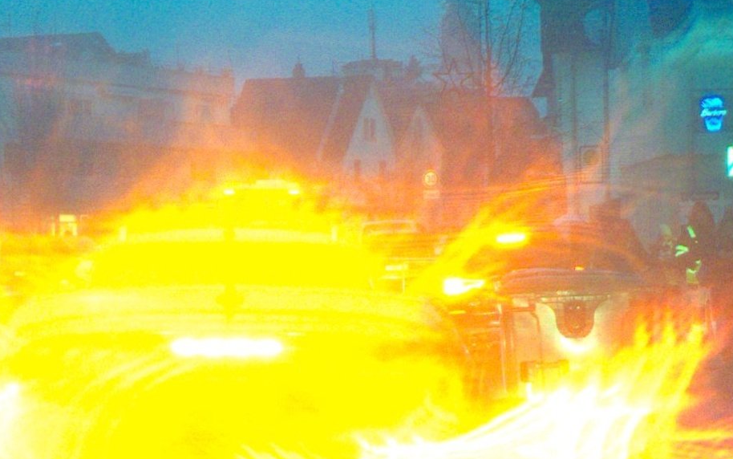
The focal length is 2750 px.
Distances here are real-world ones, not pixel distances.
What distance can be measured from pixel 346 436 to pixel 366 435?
9 cm

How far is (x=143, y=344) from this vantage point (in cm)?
640

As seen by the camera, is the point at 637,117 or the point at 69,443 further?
the point at 637,117

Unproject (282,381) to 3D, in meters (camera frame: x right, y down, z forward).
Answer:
(-0.19, 0.35, 6.38)

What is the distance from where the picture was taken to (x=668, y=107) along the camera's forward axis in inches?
2075

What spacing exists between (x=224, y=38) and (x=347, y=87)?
0.30 m

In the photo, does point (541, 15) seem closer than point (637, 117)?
Yes

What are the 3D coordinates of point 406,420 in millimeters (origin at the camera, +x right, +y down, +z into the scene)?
(89, 423, 6144)

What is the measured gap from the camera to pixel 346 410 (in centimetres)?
605

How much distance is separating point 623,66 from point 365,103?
56906mm

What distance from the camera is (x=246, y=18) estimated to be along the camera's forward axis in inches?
237

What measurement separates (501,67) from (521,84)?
36cm

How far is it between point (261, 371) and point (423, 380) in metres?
0.39

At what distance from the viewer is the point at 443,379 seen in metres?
6.29

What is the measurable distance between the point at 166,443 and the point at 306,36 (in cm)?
93

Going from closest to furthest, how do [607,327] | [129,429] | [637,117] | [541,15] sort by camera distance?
1. [129,429]
2. [607,327]
3. [541,15]
4. [637,117]

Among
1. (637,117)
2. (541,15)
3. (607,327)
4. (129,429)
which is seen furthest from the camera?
(637,117)

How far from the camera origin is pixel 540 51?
37.3m

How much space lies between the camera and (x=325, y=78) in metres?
6.01

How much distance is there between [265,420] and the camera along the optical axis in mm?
6200

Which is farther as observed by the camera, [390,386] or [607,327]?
[607,327]

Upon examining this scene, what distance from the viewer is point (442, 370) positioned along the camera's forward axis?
6.31 m

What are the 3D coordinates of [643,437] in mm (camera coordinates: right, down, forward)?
(1711, 1273, 16961)
